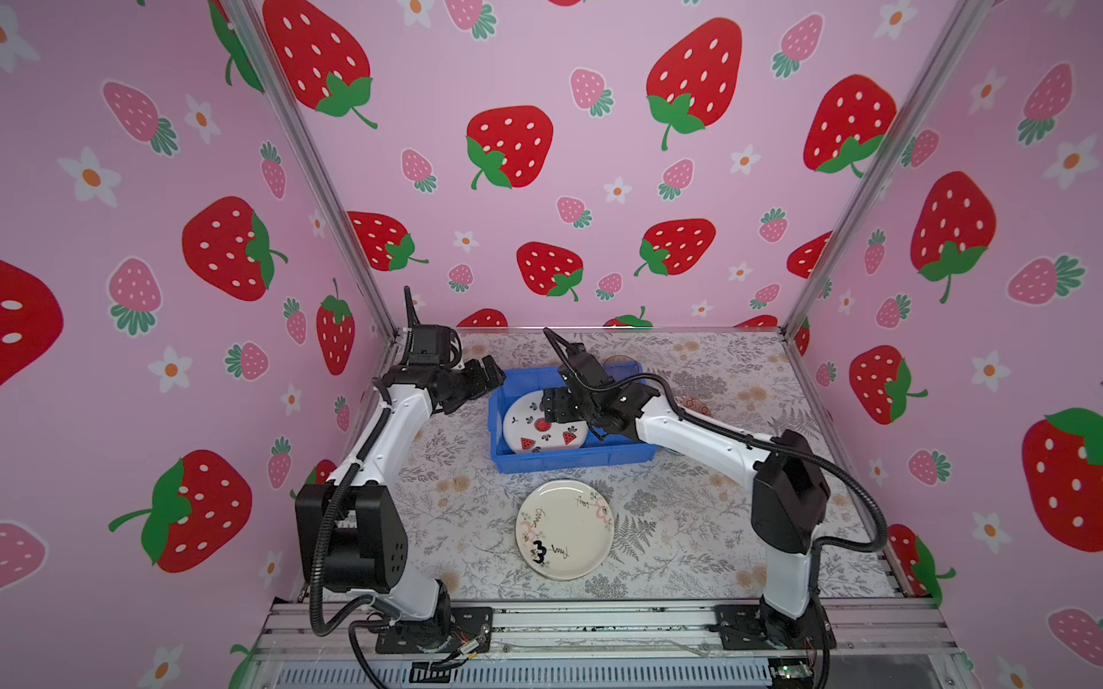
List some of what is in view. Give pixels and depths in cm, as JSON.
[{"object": "cream floral plate", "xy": [564, 529], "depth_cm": 85.4}, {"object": "aluminium front rail frame", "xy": [299, 646], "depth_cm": 74.2}]
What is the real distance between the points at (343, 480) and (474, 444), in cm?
56.2
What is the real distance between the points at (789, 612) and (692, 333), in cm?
77.3
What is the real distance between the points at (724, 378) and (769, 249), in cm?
35.1
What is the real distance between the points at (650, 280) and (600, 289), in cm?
13.9
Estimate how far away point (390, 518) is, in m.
0.457
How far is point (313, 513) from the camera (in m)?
0.442
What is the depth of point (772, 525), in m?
0.509
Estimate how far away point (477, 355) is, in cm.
118.9
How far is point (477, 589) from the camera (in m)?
0.805
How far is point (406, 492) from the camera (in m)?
0.930
